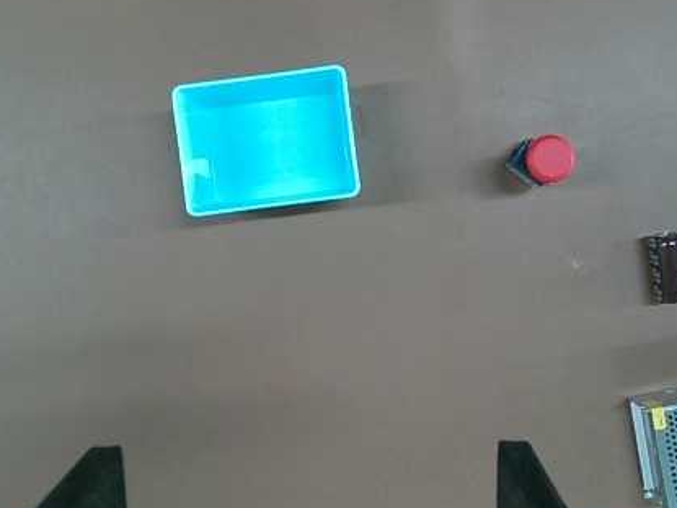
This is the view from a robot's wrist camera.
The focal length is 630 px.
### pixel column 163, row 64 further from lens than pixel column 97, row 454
yes

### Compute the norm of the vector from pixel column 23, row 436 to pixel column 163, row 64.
38 cm

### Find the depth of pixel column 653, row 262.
57 cm

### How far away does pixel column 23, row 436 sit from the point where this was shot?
61 cm

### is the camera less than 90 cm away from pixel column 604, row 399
yes

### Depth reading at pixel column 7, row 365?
61 cm

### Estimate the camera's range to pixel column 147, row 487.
61 cm

